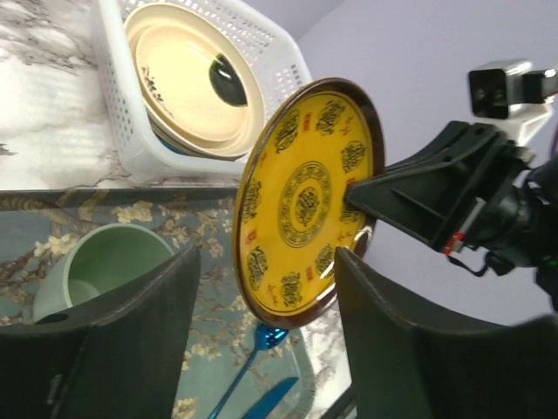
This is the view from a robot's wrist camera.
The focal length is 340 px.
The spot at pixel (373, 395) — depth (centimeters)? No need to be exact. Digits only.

8

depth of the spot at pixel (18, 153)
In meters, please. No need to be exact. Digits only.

0.29

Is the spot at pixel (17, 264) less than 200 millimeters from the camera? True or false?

False

